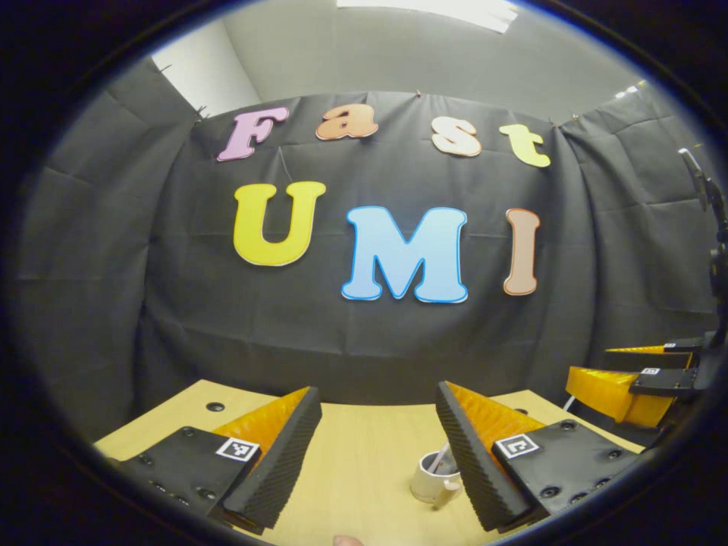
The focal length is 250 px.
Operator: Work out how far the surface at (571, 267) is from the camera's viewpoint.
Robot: 0.560 meters
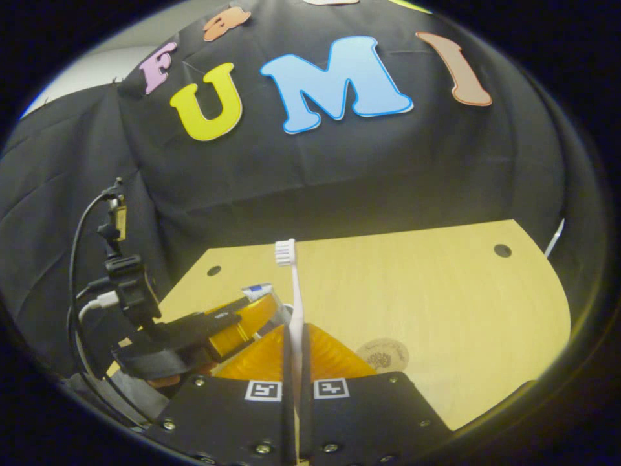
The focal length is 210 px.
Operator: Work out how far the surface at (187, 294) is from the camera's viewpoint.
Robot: 0.553 meters
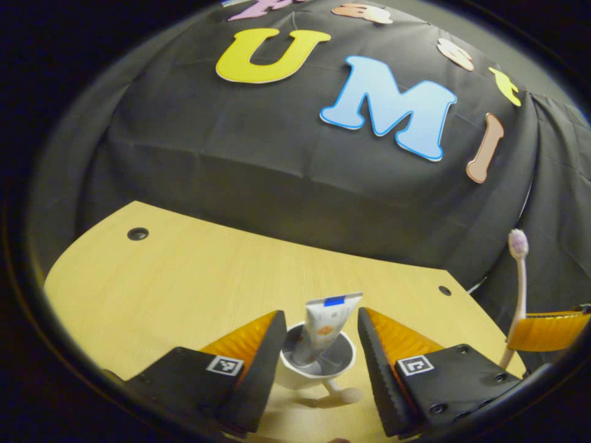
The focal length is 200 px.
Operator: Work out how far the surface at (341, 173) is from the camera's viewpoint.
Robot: 0.461 meters
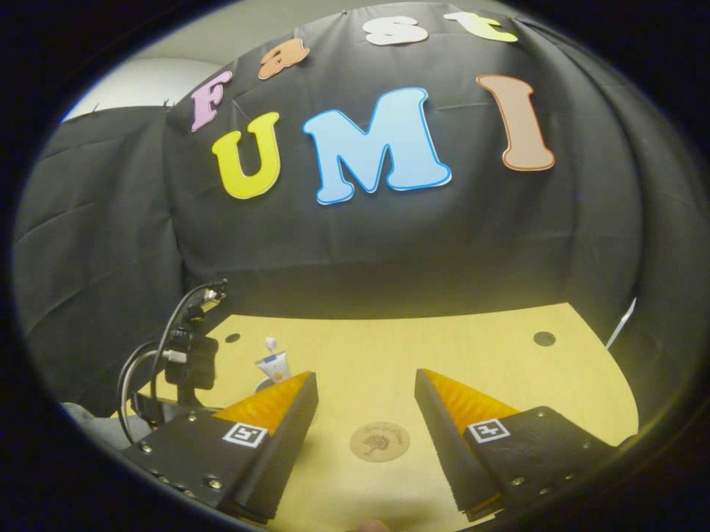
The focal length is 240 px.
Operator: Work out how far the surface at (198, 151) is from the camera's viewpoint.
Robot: 0.742 meters
